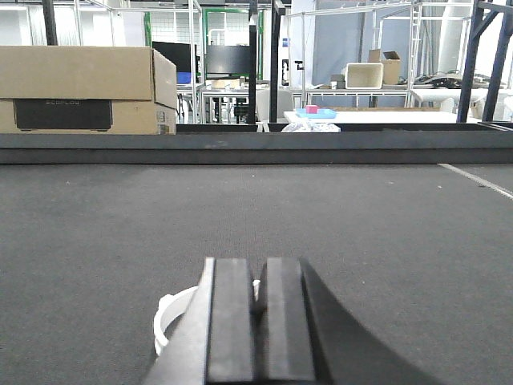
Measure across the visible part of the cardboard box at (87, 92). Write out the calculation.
Actual size ≈ 21.1 cm
Opposite edges: (87, 132), (88, 46)
Apparent size = √((88 - 87)² + (132 - 46)²) = 86 px
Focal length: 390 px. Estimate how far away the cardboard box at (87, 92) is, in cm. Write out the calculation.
Distance from the camera = focal length · actual size / apparent size = 390 · 21.1 / 86 = 95.7 cm
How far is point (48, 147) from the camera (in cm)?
100.3
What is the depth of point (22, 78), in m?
0.987
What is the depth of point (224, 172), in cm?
94.3
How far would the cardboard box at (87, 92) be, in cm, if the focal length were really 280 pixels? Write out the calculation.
Distance from the camera = focal length · actual size / apparent size = 280 · 21.1 / 86 = 68.7 cm
